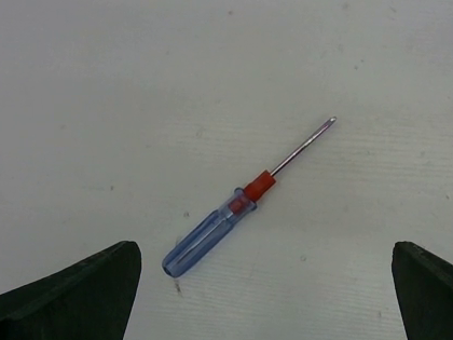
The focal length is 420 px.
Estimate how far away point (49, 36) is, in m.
0.318
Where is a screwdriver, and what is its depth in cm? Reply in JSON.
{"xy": [221, 220], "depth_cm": 29.4}
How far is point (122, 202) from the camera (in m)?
0.315
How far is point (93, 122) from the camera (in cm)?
31.6
